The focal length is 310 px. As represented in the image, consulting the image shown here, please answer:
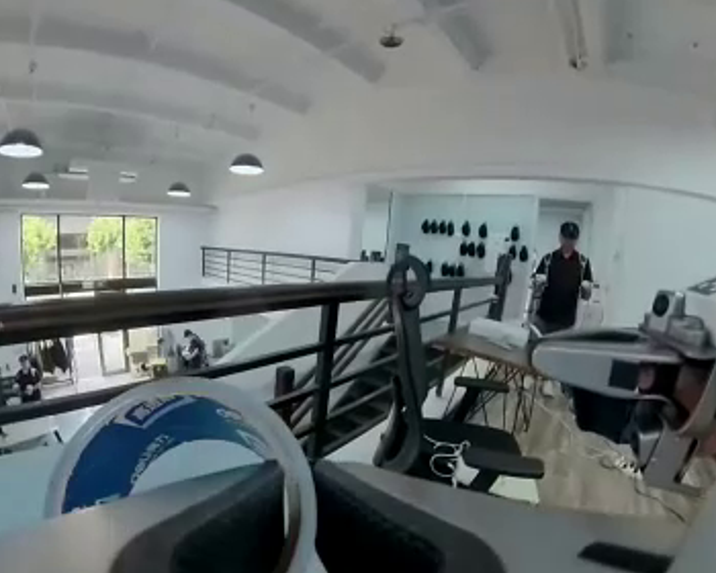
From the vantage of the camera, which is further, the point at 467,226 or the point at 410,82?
the point at 467,226

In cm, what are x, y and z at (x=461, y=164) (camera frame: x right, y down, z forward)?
(128.6, -148.3, 373.0)

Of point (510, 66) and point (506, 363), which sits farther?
point (510, 66)

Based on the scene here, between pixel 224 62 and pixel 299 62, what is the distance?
1044 mm

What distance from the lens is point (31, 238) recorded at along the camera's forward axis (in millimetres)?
4331

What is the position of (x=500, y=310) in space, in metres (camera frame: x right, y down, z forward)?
(1.604, 0.243, 3.444)

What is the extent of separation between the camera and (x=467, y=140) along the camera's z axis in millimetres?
3654

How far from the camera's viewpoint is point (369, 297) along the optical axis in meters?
1.256

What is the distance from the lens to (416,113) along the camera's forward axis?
400.9 cm

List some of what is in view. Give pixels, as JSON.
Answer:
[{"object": "tape", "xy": [162, 441]}]

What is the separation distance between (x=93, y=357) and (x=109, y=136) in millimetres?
5239

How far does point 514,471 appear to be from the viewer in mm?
727

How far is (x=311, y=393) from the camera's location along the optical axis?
1.132m

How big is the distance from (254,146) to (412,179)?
359.8cm

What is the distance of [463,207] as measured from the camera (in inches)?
218.87

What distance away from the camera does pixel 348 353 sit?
146.13 inches

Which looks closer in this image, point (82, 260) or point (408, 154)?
point (408, 154)

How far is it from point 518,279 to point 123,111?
6.987 meters
